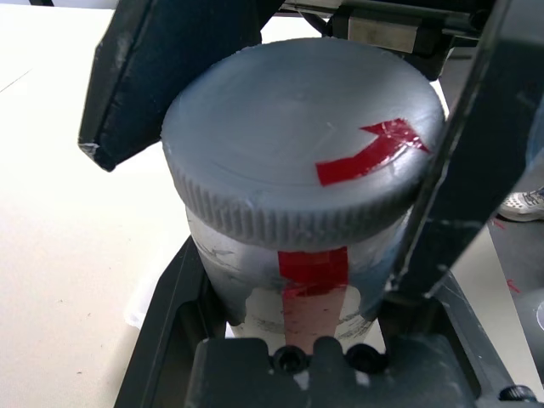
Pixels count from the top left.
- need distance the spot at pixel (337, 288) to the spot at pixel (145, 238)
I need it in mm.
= 250
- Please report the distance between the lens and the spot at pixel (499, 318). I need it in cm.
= 24.2
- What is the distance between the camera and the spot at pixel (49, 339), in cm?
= 22.7
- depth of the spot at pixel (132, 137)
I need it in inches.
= 2.9
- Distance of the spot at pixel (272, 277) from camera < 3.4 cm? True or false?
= false
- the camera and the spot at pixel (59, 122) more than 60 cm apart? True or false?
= false
